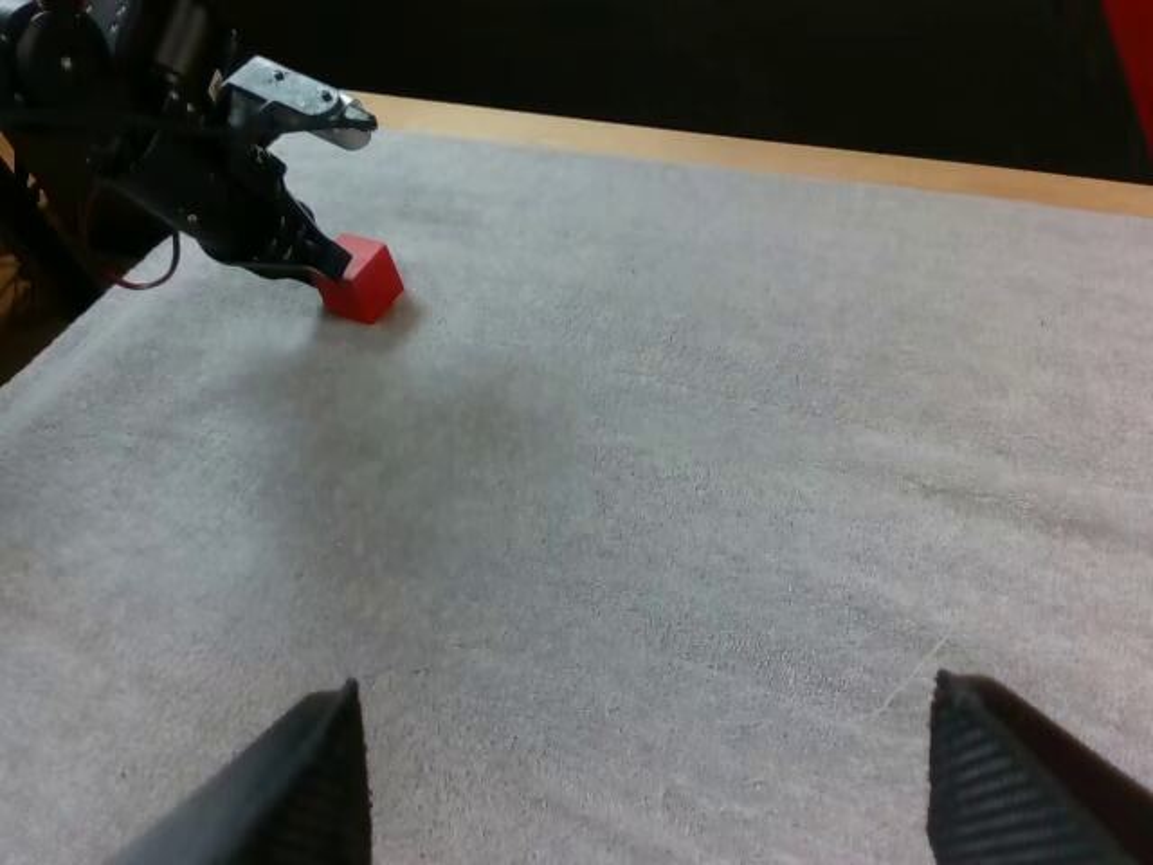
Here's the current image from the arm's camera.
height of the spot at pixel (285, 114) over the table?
around 15.9 centimeters
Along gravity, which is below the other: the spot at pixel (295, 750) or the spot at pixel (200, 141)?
the spot at pixel (200, 141)
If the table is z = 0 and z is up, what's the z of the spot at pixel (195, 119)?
around 18.0 centimeters
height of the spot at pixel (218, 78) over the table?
around 18.4 centimeters
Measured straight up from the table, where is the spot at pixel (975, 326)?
around 0.0 centimeters
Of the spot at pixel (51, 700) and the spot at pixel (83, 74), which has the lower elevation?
the spot at pixel (51, 700)
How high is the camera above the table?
around 43.8 centimeters
